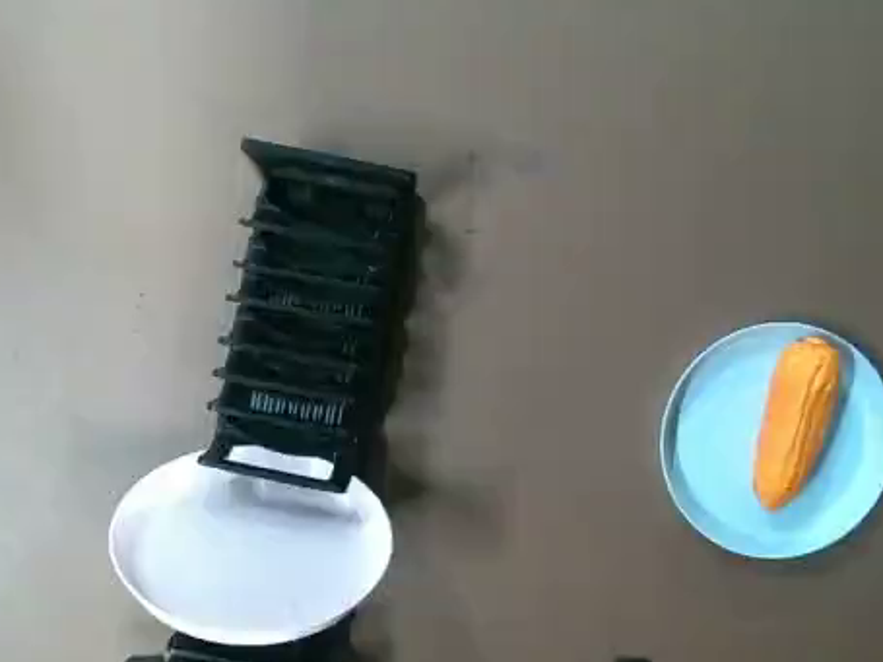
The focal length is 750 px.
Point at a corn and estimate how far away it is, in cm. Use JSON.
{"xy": [798, 418], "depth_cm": 55.4}
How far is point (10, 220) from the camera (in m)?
0.576
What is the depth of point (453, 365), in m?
0.588
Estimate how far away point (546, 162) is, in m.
0.575
